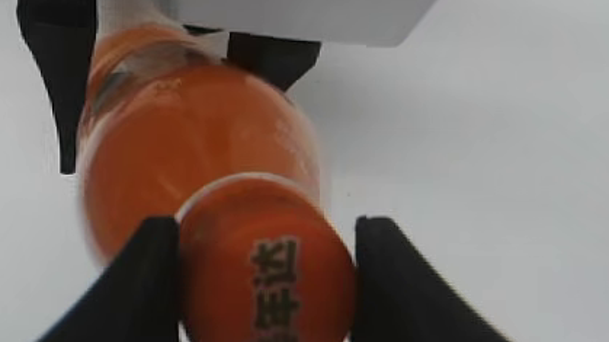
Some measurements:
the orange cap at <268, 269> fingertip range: 1.4cm.
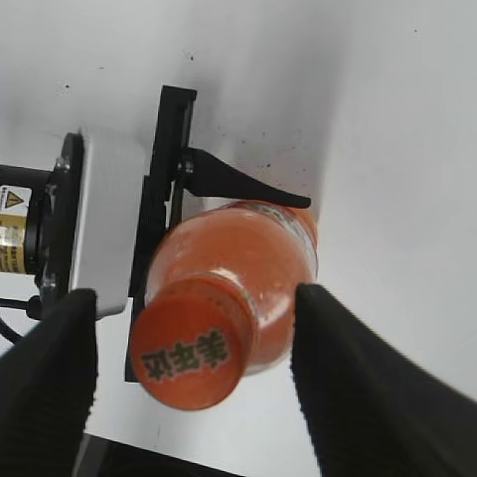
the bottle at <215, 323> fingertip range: 0.6cm.
